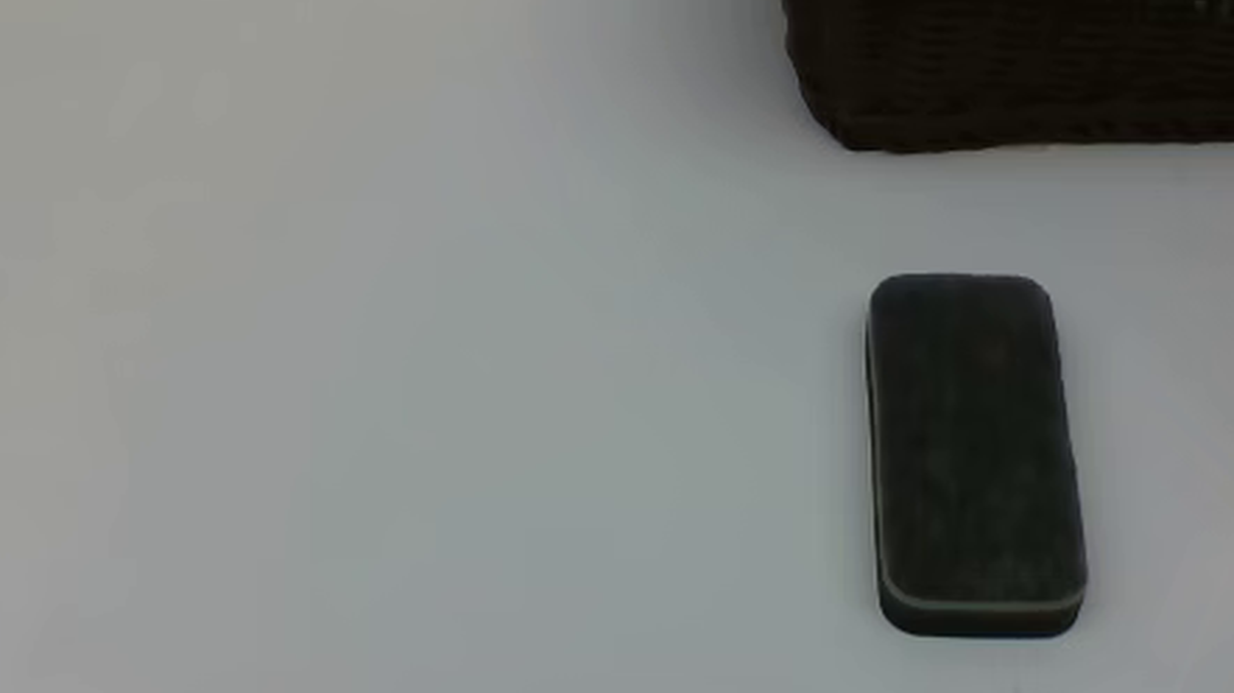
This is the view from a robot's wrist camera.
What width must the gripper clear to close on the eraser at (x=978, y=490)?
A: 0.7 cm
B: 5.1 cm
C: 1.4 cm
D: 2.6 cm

B

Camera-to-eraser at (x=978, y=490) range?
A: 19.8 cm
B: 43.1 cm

B

